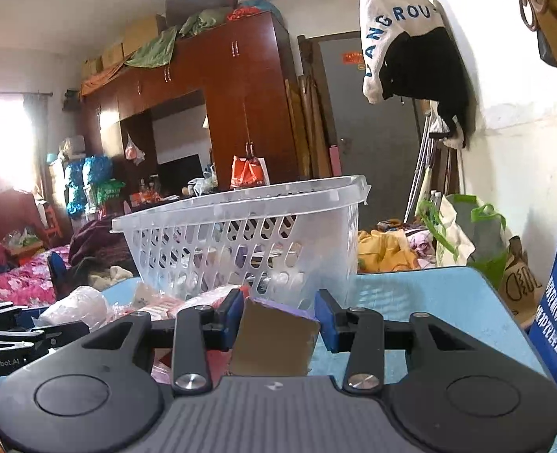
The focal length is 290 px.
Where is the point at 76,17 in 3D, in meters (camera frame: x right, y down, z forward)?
(-2.431, -2.497, 2.181)

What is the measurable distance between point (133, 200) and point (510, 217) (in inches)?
129.56

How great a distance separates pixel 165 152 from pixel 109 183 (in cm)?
81.3

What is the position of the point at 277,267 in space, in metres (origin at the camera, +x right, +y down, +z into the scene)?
(-0.001, 0.035, 0.250)

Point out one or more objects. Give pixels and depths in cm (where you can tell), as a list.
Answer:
- small purple box (275, 341)
- basket (244, 207): 23.1 cm

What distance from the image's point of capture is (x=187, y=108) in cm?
305.9

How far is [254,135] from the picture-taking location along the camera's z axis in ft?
8.06

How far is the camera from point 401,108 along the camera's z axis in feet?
7.69

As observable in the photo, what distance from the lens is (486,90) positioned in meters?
0.80

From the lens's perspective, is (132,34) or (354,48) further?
(132,34)

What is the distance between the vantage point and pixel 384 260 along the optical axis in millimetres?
990

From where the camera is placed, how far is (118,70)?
2.71 m

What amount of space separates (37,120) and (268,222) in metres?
4.17

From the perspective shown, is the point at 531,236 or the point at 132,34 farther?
the point at 132,34

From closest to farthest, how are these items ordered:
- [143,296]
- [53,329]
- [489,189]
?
1. [53,329]
2. [143,296]
3. [489,189]

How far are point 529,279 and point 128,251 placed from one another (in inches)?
62.88

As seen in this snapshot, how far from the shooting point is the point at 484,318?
0.688ft

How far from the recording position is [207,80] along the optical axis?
245.2 centimetres
